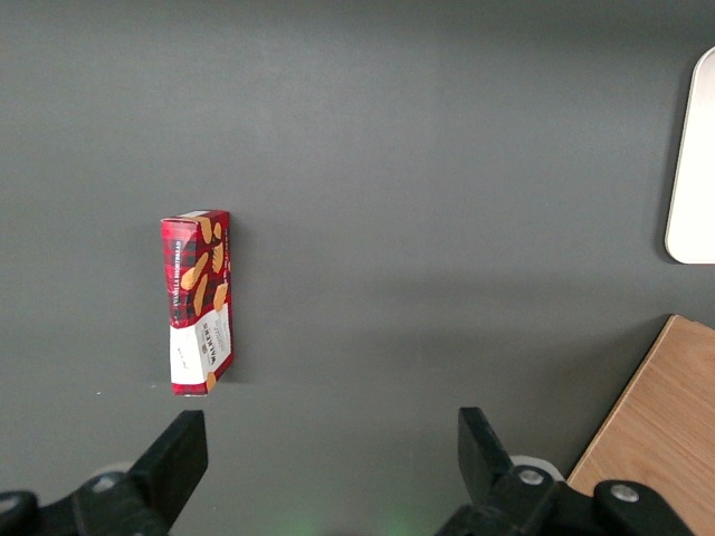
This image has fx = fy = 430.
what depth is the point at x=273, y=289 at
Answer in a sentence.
Along the camera's viewing axis, the point at x=273, y=289 is 56.1 centimetres out.
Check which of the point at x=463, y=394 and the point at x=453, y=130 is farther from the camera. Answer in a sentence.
Between the point at x=453, y=130 and the point at x=463, y=394, the one that lies farther from the camera is the point at x=463, y=394.
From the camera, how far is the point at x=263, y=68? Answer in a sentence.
The distance from the camera to the point at x=263, y=68 comes out to 50.0 centimetres.
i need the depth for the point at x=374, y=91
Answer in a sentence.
Relative to the camera, the point at x=374, y=91 sits at a depth of 50.8 centimetres.
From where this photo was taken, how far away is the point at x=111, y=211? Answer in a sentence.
Seen from the camera, the point at x=111, y=211 lies at a depth of 53.2 centimetres.
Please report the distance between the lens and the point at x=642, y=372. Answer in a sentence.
In this image, the depth of the point at x=642, y=372 is roughly 57.1 centimetres.
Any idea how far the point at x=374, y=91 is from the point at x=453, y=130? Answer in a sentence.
The vector from the point at x=374, y=91 to the point at x=453, y=130 has a length of 10.4 centimetres.
